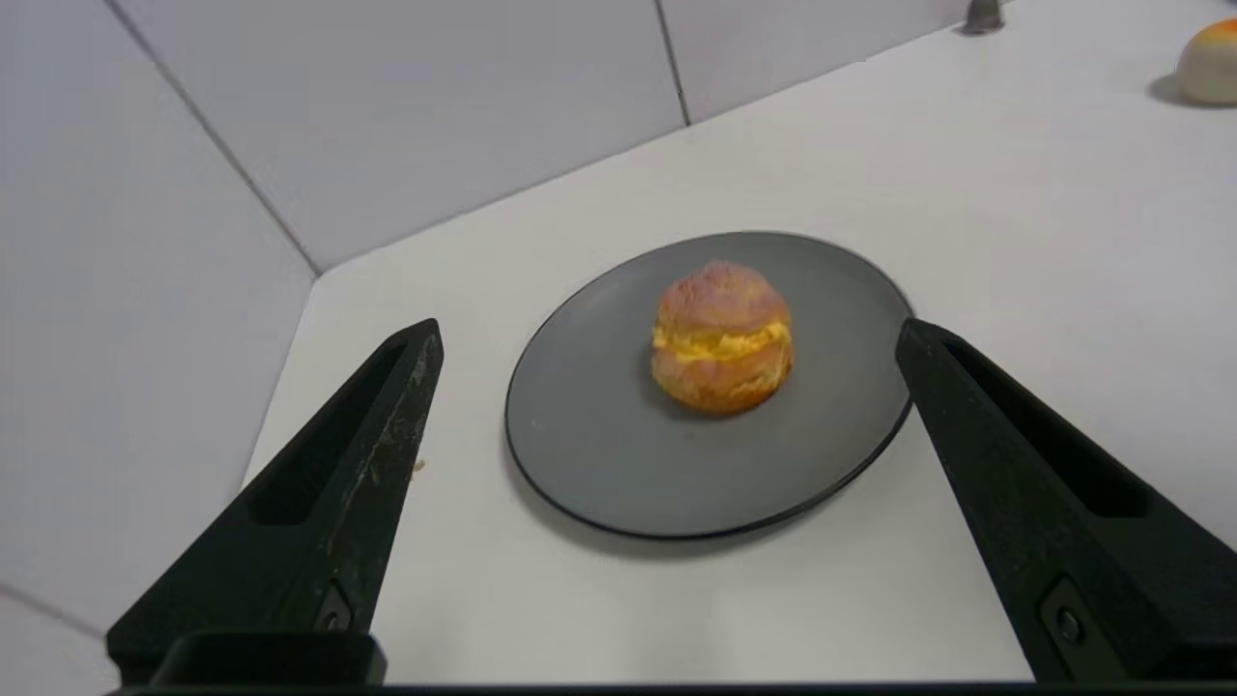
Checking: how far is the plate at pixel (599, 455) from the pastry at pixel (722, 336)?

Approx. 0.091 metres.

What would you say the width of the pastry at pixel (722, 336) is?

Approx. 0.069 metres.

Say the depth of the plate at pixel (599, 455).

Approx. 0.324 metres.

